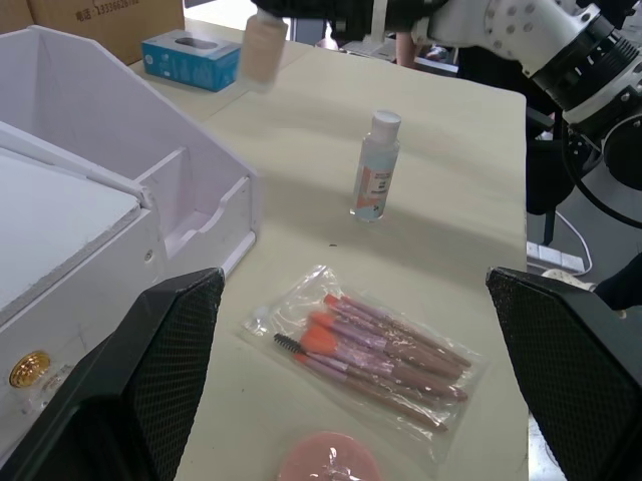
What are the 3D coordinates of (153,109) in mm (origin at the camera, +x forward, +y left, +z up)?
(293, 121, 95)

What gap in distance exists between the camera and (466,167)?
1.525ft

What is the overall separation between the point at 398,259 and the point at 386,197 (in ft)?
0.206

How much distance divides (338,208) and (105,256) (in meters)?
0.248

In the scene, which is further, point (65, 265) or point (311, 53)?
point (311, 53)

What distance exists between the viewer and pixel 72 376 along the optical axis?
0.061 meters

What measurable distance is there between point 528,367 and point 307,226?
291 mm

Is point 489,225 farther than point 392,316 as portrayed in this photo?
Yes

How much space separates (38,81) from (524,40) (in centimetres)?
36.0

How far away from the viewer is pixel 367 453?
21.6 centimetres

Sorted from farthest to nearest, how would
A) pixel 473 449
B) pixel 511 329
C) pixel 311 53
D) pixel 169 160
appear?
pixel 311 53, pixel 169 160, pixel 473 449, pixel 511 329

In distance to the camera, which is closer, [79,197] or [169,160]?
[79,197]

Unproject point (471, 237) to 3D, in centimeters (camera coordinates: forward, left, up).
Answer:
(37.1, -14.7, -0.1)

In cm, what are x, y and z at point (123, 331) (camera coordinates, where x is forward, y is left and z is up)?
(6.6, 3.2, -1.6)

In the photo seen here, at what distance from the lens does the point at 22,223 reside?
16.7cm

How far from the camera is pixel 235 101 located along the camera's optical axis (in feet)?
1.800

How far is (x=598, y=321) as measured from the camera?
0.218 ft

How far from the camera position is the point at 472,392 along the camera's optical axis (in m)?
0.252

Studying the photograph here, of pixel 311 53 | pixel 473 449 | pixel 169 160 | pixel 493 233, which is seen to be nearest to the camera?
pixel 473 449

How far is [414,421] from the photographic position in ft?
0.776

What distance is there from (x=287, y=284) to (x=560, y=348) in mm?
251

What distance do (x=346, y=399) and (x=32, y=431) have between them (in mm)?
213

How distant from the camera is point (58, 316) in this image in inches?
6.19
